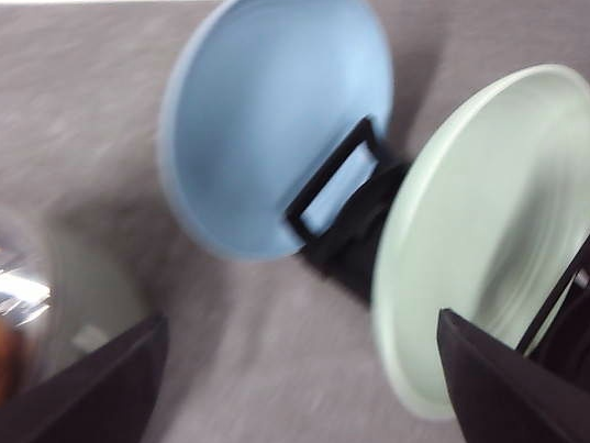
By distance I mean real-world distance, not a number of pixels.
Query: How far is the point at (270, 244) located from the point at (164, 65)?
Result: 314 millimetres.
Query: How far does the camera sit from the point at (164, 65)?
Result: 586 millimetres.
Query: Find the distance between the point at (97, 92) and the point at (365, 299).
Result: 419 millimetres.
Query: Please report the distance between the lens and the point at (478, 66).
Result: 463 millimetres.
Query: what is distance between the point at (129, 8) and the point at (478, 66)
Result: 456 millimetres.
